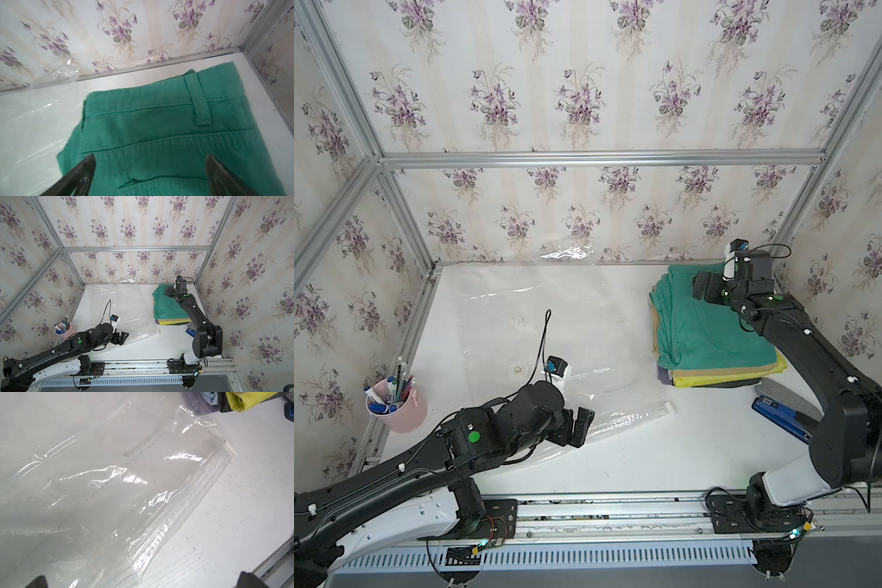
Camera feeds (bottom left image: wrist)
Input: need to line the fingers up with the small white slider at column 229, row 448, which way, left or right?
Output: right
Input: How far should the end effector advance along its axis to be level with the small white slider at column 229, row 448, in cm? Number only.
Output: 27.4
